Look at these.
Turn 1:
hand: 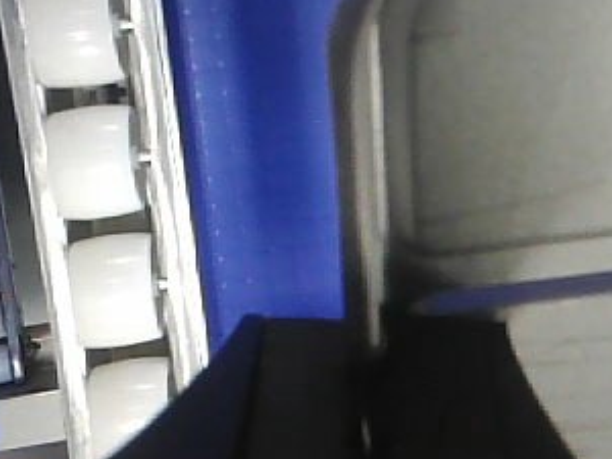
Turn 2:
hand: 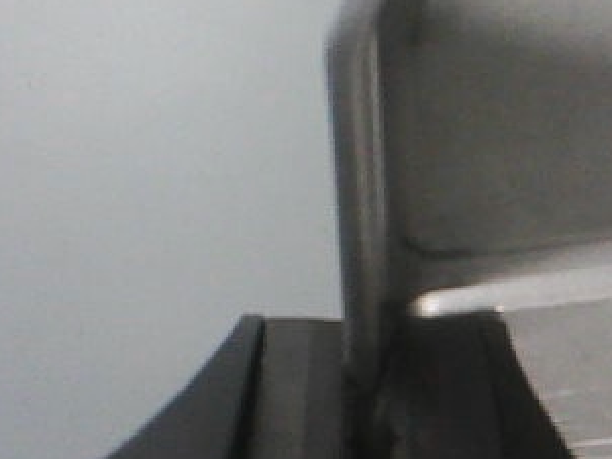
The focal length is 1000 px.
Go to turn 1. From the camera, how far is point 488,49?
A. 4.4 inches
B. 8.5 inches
A
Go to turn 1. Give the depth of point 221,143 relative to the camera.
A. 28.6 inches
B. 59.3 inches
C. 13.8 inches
A
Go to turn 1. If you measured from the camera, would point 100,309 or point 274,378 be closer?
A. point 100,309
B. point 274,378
B
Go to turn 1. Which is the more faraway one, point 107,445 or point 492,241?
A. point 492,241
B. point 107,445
B
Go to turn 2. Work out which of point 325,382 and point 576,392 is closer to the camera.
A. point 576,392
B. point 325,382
B
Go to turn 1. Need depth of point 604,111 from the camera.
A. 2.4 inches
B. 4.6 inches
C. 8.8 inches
B
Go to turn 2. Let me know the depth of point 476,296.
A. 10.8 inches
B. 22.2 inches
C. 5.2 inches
C
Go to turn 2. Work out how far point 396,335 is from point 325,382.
0.4 inches
